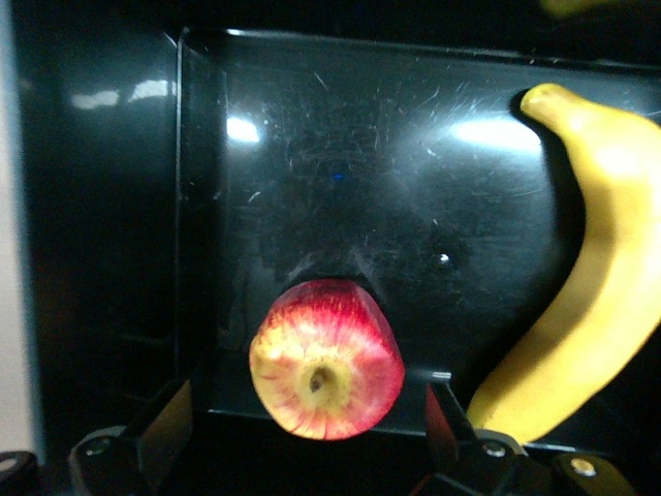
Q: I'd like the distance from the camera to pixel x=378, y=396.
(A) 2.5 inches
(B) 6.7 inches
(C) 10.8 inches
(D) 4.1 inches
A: (B) 6.7 inches
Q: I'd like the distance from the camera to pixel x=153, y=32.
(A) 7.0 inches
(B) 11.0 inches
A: (A) 7.0 inches
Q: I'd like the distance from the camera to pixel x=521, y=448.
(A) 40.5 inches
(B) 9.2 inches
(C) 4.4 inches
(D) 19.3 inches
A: (C) 4.4 inches
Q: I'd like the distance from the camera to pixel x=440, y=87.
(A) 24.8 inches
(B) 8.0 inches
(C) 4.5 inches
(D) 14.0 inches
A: (B) 8.0 inches
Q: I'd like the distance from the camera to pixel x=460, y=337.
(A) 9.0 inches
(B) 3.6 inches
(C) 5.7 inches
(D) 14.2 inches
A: (A) 9.0 inches
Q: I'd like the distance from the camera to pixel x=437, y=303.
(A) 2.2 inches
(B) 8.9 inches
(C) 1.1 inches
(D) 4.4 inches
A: (B) 8.9 inches
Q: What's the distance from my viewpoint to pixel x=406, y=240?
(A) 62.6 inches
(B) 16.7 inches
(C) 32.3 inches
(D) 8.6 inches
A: (D) 8.6 inches
